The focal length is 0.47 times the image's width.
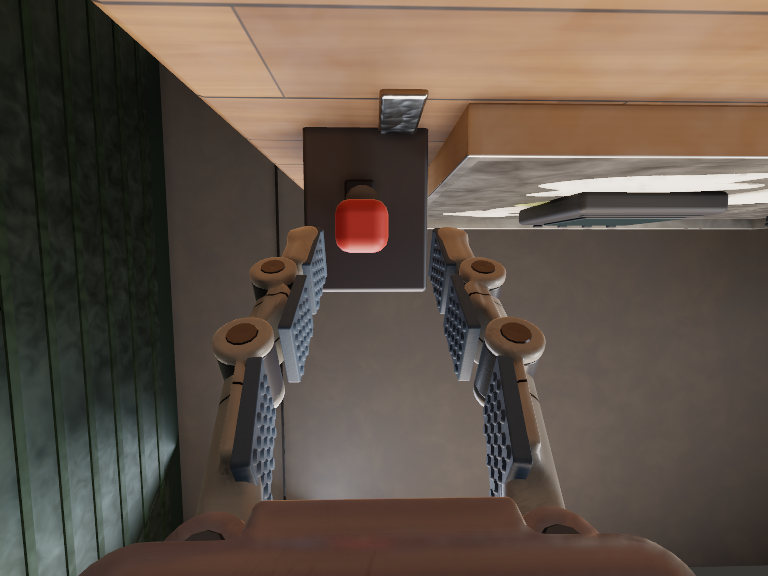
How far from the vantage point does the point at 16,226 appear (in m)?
0.921

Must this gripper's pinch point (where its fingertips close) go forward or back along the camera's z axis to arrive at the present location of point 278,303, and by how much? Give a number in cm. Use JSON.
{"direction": "back", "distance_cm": 3.3}

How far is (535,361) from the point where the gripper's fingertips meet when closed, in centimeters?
6.5

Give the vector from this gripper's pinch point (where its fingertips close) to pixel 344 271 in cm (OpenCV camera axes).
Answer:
(-3.0, -0.9, 16.5)

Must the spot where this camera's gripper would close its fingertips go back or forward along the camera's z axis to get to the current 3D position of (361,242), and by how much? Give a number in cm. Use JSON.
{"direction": "forward", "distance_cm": 5.2}

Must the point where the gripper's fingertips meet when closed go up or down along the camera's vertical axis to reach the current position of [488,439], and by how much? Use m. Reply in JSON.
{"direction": "down", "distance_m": 0.041}

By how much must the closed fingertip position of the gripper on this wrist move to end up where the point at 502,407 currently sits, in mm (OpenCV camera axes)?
(28, 31, -58)

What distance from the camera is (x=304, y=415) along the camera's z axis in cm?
168.7

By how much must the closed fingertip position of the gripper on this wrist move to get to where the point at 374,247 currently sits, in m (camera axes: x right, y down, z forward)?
(-0.003, -0.016, 0.054)

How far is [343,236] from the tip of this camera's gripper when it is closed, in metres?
0.059

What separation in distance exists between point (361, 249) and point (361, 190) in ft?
0.126

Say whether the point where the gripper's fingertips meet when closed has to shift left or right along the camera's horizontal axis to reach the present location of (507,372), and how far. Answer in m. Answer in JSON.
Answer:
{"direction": "right", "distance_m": 0.031}

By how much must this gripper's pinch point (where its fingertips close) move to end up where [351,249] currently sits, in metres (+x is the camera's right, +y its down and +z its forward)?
(-0.015, -0.015, 0.055)

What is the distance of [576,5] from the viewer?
5.90 inches

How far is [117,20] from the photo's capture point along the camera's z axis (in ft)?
0.526

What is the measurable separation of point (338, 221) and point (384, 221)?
24 mm

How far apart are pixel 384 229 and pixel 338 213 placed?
25mm

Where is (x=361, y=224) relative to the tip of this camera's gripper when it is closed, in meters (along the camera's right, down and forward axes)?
(-0.009, -0.027, 0.050)

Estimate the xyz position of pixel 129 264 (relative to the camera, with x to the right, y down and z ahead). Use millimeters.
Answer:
(-904, -83, 1335)

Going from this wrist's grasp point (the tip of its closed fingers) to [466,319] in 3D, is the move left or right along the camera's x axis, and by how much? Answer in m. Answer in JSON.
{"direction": "right", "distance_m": 0.025}
